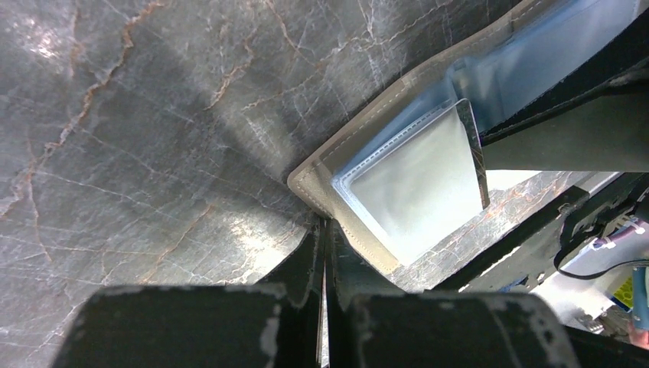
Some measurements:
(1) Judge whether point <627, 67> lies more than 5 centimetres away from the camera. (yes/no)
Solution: yes
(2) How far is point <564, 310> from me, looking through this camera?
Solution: 49.3 centimetres
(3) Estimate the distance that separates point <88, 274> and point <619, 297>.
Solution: 77.4 centimetres
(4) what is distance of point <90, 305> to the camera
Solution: 3.3 centimetres
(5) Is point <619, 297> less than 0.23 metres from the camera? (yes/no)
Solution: no
